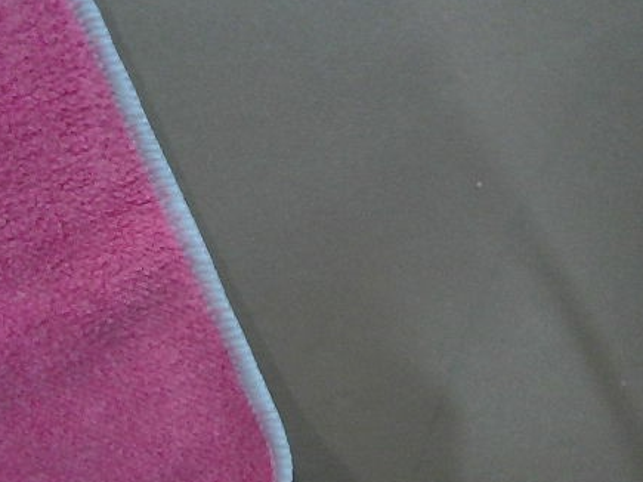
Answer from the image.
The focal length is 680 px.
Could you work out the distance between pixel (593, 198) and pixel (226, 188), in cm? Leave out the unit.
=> 10.1
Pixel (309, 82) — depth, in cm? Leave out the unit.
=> 18.9
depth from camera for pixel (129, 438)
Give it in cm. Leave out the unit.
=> 19.1
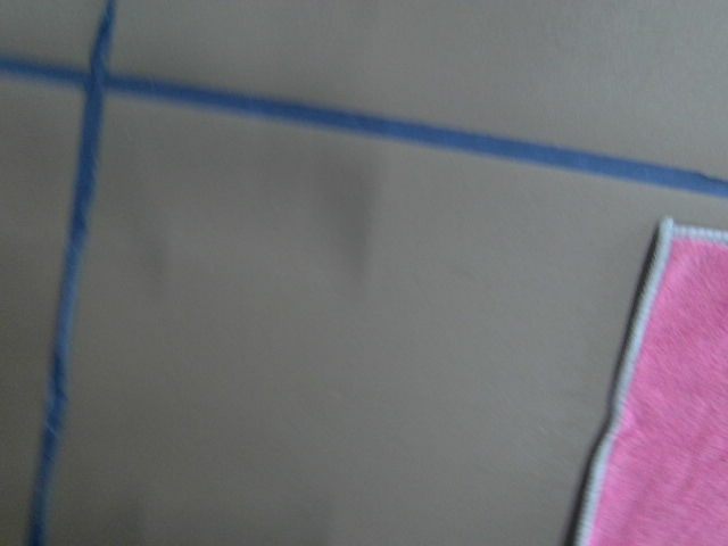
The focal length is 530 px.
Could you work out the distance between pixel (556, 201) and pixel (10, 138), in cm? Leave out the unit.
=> 26.0
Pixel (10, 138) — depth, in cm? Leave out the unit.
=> 25.0
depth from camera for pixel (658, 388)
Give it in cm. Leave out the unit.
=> 25.3
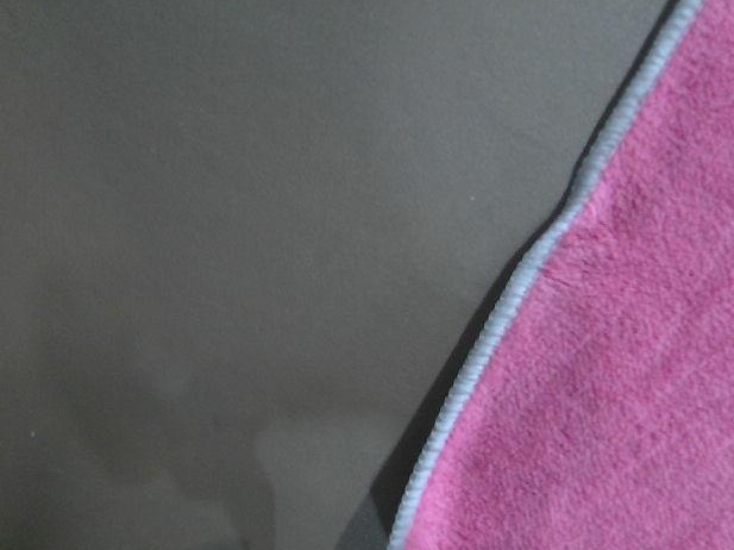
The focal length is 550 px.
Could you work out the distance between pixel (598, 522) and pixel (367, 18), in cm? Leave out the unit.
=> 15.9
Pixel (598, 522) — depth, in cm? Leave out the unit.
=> 16.0
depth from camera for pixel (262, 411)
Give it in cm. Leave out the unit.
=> 16.2
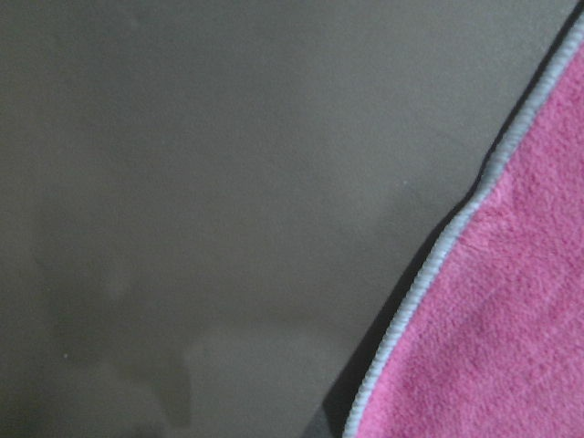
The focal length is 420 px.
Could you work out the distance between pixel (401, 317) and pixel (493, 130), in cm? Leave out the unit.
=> 7.7
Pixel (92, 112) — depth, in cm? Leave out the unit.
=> 15.7
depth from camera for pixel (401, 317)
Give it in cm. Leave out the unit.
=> 15.8
